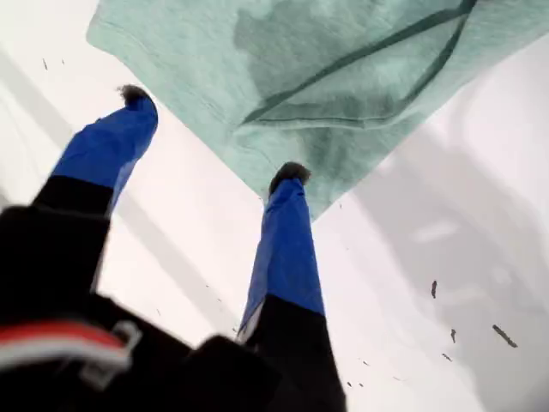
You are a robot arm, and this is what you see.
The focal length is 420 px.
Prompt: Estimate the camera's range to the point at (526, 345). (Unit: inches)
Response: I'd say 8.4 inches.

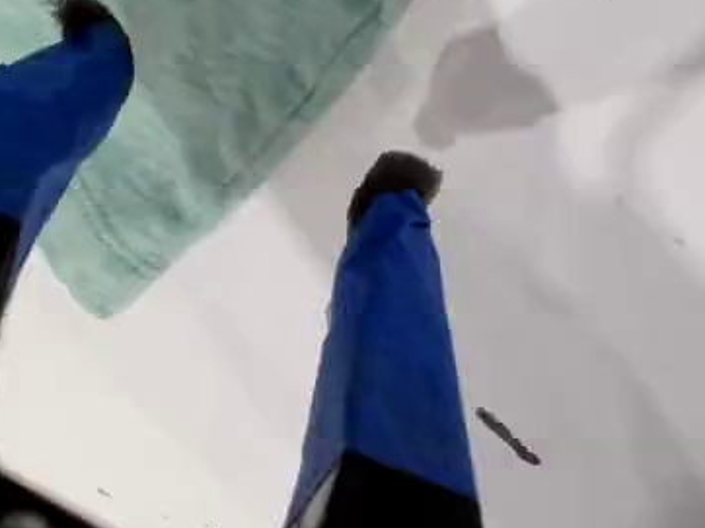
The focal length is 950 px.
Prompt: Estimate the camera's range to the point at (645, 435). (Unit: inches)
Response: I'd say 6.6 inches.

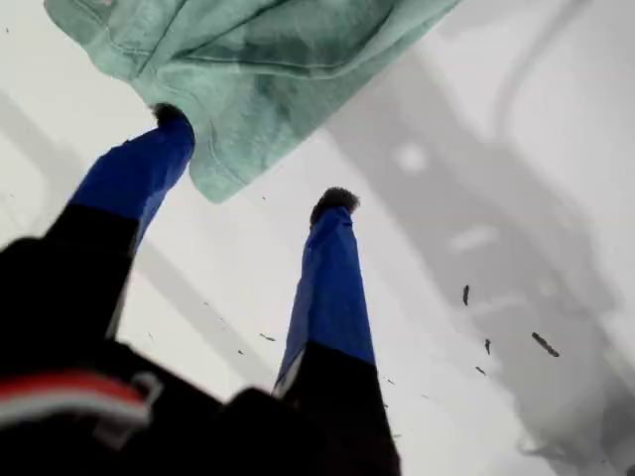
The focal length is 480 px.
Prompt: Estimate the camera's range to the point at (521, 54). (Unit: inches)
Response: I'd say 6.1 inches.

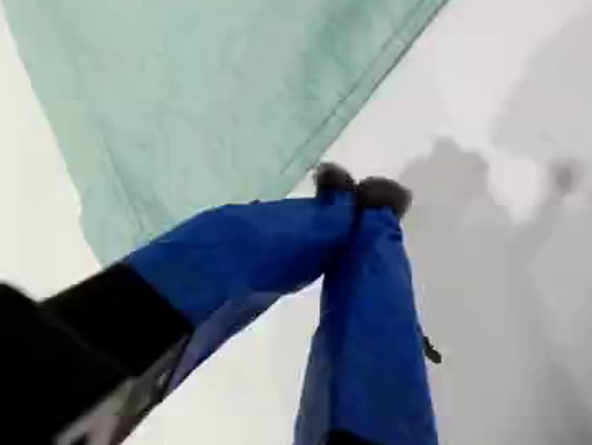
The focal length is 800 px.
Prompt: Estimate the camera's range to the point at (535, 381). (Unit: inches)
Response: I'd say 6.5 inches.

